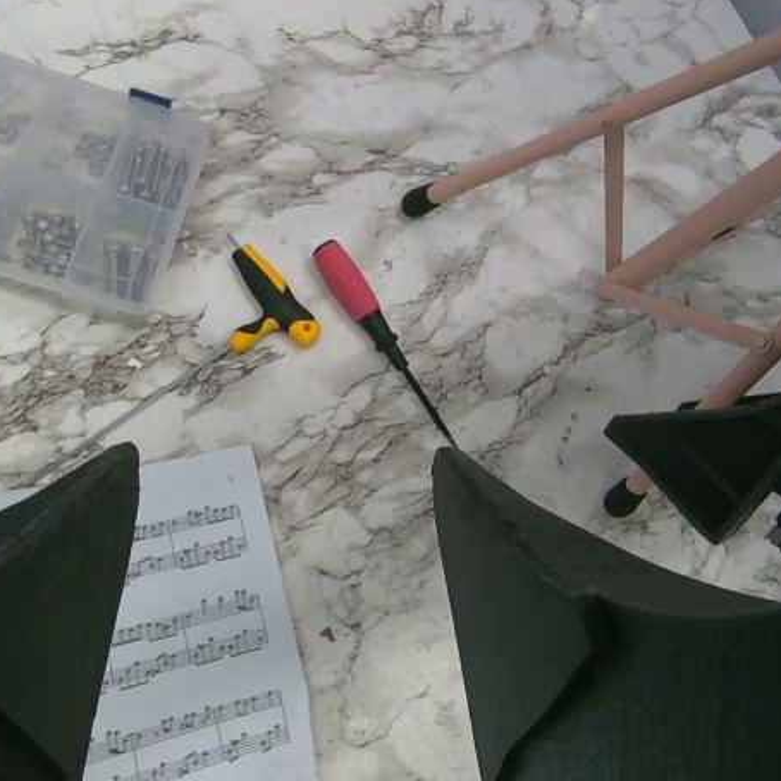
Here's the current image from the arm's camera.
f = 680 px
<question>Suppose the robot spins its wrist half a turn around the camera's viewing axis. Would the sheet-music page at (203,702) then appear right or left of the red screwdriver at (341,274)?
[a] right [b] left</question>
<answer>a</answer>
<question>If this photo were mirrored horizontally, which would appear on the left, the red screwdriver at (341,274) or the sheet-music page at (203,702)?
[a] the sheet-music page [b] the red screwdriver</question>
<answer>b</answer>
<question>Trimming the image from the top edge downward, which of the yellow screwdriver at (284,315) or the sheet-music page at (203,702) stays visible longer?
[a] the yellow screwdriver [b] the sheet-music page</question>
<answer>b</answer>
